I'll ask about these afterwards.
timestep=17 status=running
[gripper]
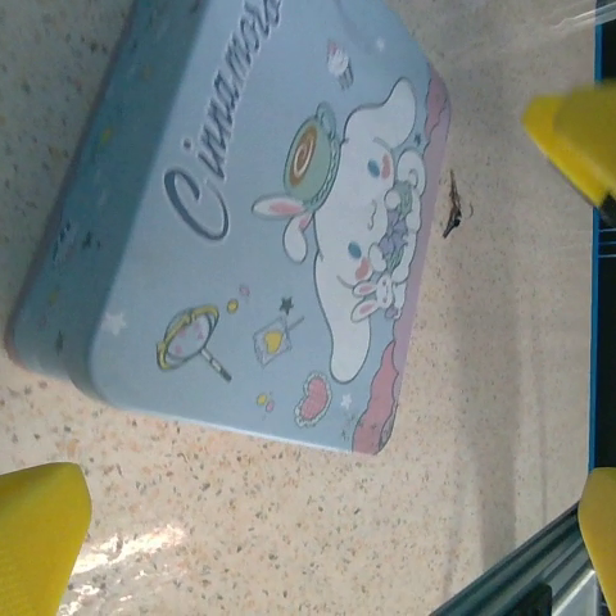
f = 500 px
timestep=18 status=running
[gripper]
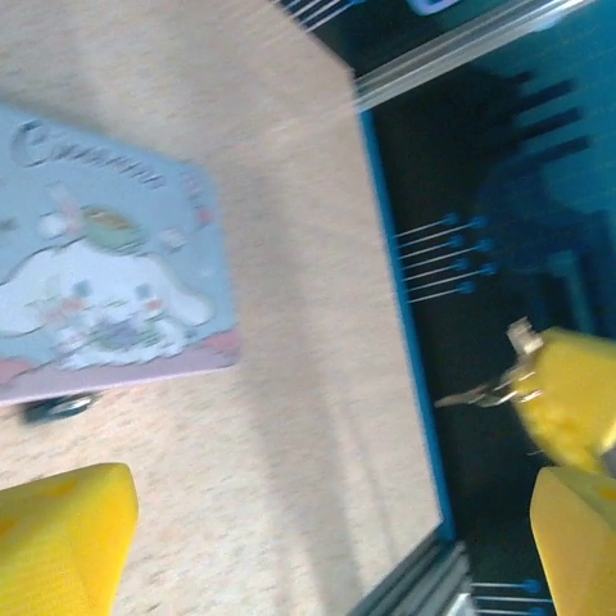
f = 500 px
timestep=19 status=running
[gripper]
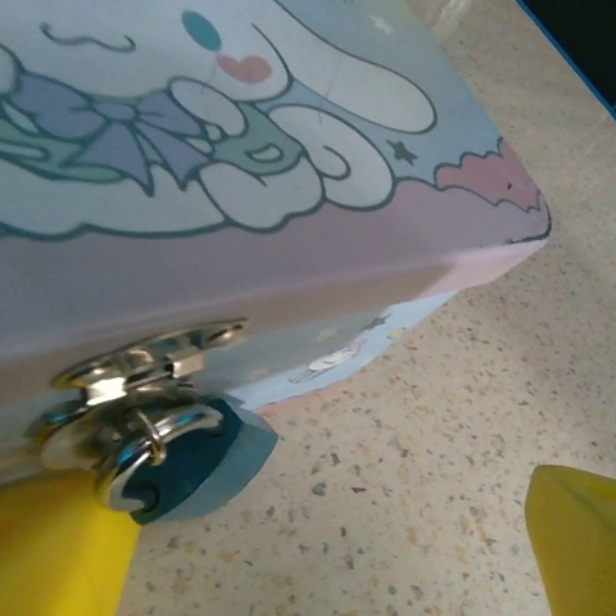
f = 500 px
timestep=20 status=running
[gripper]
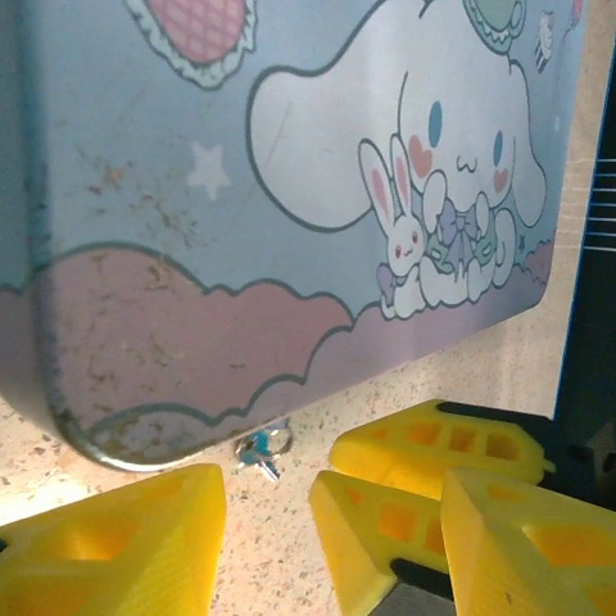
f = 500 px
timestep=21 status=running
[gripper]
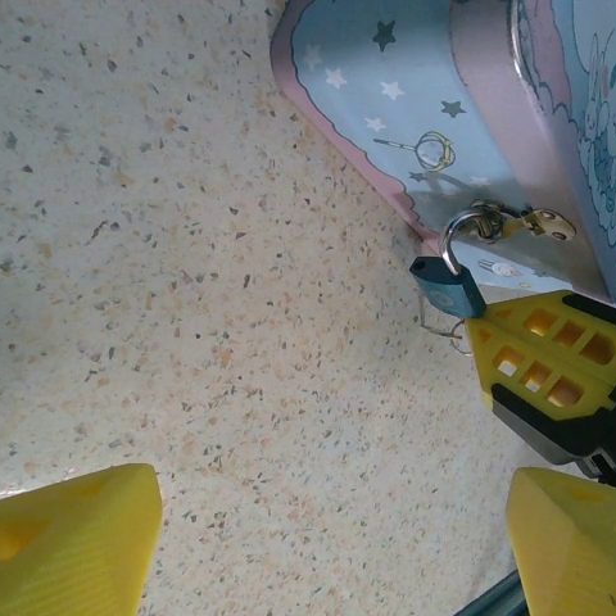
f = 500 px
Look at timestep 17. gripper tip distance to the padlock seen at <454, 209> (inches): 13.1
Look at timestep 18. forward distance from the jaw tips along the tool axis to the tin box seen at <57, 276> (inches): 5.2
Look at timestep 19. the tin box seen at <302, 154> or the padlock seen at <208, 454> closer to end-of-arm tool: padlock
